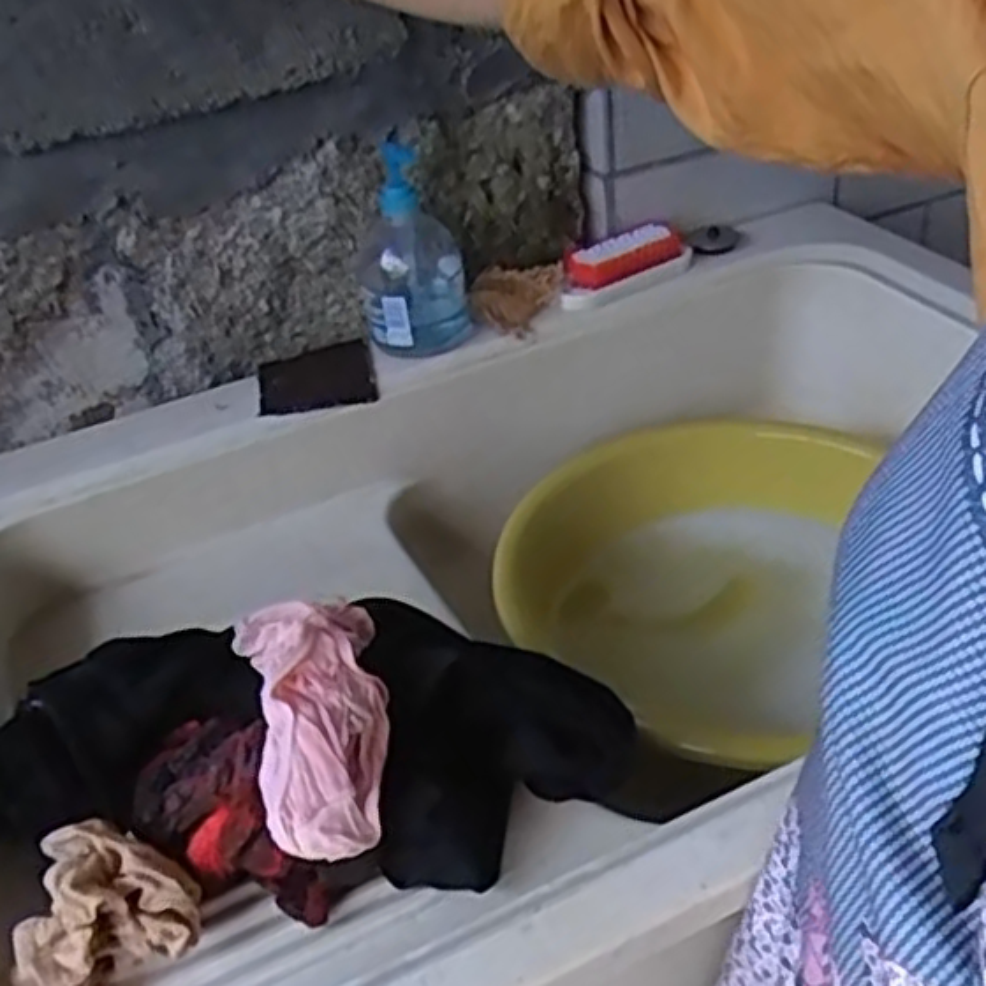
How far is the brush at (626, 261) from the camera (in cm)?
90.8
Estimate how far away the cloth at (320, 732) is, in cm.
51.7
